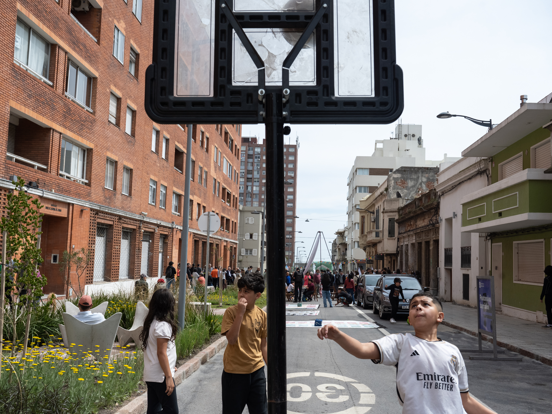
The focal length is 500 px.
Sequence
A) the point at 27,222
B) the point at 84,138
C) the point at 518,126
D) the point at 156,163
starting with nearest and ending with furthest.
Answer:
the point at 27,222, the point at 518,126, the point at 84,138, the point at 156,163

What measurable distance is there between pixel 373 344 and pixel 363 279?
2199 centimetres

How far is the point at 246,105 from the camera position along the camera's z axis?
2.63m

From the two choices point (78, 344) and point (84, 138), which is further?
point (84, 138)

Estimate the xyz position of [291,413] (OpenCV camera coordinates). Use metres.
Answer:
(0.18, 2.54, 6.17)

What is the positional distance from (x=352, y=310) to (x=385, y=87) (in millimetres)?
20033

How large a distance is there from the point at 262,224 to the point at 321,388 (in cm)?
5840

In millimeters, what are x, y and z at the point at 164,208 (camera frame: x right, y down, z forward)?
(-7264, 74, 32349)

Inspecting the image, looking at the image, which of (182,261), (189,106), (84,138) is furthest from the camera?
(84,138)

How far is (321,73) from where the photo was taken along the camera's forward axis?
2629mm

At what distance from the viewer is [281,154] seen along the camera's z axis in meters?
2.58

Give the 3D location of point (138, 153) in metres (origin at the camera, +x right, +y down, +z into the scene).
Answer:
(-7.50, -2.89, 27.16)

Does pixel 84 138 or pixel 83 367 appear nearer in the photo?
pixel 83 367

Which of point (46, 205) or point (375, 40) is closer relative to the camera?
point (375, 40)

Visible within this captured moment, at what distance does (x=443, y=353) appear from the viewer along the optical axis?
292 centimetres

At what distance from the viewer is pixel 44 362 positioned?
6.13 meters

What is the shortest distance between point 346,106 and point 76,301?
37.1 feet

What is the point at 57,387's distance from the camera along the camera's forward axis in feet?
16.6

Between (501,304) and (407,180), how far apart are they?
28201 millimetres

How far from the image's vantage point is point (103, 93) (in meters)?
22.6

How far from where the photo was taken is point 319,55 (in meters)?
2.65

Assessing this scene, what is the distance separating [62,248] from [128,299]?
27.1 feet

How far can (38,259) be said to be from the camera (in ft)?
20.0
